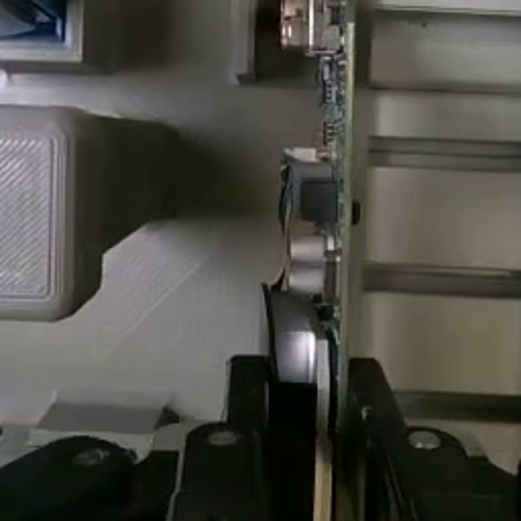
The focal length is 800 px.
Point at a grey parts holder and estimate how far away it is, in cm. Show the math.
Location: (7, 204)
Opposite edges: (18, 320), (26, 106)
Size in pixels = sqrt((26 - 18)^2 + (320 - 106)^2) = 214 px
Physical size: about 2.8 cm
Distance from the camera = focal length * physical size / size in pixels = 800 * 2.8 / 214 = 10.5 cm
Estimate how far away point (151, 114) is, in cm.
24.6
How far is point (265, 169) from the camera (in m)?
0.24
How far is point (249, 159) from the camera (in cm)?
24.6
